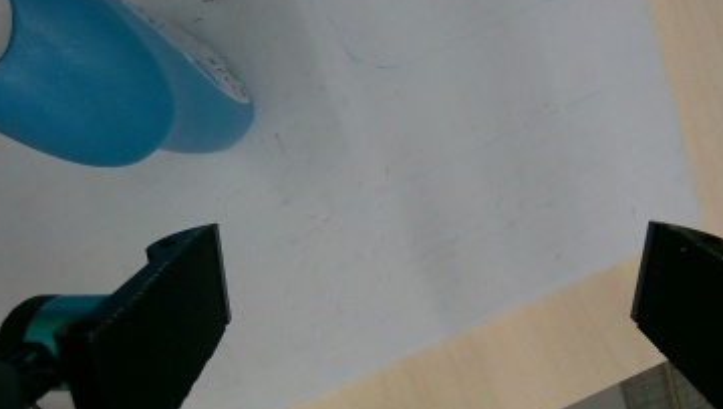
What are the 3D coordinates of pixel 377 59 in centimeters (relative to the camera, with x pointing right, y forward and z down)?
(1.1, 28.8, -9.5)

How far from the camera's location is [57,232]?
299 millimetres

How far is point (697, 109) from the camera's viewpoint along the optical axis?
31.9 centimetres

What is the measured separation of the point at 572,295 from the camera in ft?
1.117

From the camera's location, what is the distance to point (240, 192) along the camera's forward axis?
29.9 cm

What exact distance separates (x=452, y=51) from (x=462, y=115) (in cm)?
4.3

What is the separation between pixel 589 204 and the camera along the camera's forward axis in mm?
313

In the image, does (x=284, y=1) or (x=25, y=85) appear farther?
(x=284, y=1)

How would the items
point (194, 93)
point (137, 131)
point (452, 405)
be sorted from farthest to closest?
point (452, 405) > point (194, 93) > point (137, 131)

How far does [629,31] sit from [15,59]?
33.4 centimetres

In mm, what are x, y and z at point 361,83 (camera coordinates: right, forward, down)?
(0, 290, -79)

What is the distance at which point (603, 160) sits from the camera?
1.009 ft

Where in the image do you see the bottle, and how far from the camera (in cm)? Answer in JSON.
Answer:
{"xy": [85, 83], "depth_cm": 12.7}

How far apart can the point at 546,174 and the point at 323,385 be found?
227 millimetres

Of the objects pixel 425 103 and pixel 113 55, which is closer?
pixel 113 55

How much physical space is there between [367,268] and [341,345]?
6.2 centimetres

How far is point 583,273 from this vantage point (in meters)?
0.323

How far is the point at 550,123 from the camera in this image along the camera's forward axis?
301 millimetres
